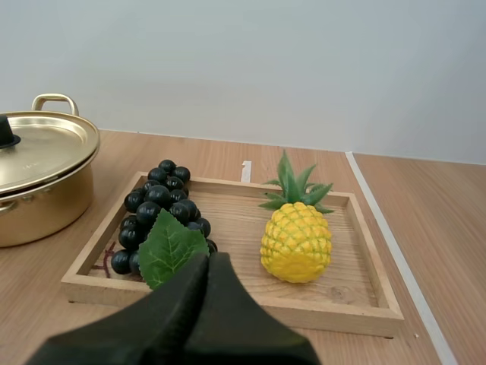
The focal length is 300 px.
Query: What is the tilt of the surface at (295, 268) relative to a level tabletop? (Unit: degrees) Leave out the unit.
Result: 89
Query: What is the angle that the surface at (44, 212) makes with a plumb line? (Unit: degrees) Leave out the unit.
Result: 12
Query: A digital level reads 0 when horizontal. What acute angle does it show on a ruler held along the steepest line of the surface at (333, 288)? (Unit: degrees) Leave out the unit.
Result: 1
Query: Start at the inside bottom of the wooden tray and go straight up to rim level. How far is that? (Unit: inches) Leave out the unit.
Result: 0.6
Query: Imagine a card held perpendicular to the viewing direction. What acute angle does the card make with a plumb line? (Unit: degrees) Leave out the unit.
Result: 34
